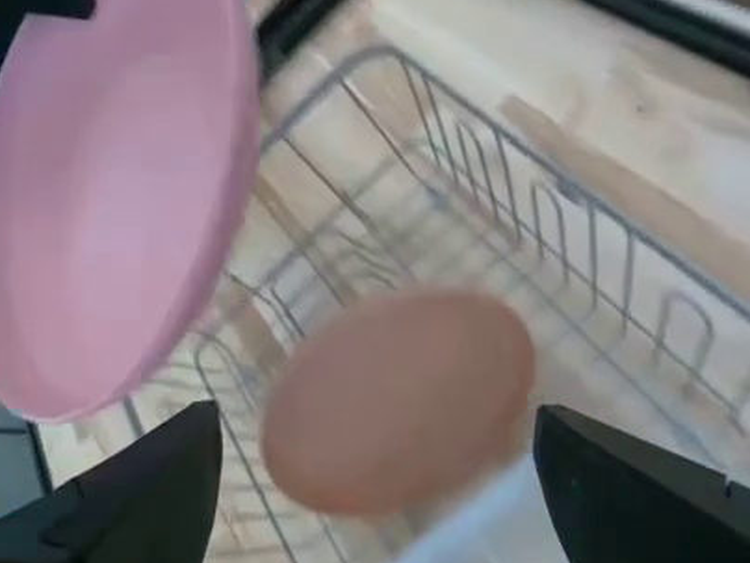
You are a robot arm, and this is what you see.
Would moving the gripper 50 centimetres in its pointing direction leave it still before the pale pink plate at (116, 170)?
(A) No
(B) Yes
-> A
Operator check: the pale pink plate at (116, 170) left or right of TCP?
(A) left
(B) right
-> A
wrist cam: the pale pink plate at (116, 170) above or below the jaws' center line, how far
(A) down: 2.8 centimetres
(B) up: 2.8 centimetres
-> B
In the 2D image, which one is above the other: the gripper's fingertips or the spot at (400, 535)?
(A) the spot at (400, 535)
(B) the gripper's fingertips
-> B
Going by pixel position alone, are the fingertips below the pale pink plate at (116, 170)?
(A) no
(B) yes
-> B
